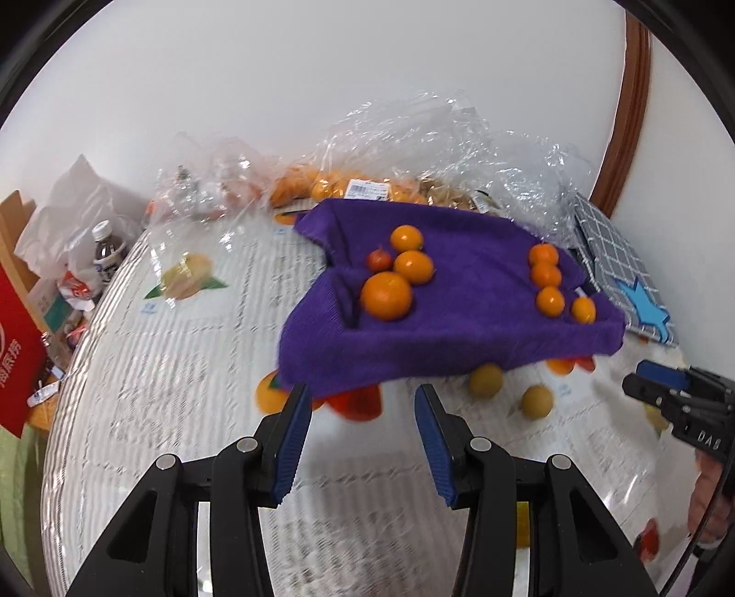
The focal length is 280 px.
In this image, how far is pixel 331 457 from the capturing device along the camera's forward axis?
15.2 centimetres

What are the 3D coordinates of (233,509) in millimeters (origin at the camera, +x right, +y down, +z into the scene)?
(-31, 45, 50)

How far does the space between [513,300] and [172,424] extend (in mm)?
327

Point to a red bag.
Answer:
(14, 349)

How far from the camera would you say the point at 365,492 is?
0.139m

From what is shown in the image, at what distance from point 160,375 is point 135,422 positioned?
1.66 inches

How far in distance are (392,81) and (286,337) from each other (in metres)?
0.441

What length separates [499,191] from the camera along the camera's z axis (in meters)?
0.361

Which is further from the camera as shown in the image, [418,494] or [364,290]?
[364,290]

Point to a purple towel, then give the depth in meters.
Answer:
[460,331], 0.186 meters

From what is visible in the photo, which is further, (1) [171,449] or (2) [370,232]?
(2) [370,232]

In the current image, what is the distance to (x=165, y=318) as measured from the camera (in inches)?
8.04

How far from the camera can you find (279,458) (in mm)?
74

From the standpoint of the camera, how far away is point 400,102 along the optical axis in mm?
316

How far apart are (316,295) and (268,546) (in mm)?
163

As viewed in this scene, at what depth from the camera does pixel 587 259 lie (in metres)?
0.342

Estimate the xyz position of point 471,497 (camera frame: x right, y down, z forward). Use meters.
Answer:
(0.030, 0.050, 0.063)

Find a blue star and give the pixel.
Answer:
(647, 309)

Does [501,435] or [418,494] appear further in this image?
[501,435]

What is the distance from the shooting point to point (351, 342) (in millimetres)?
171
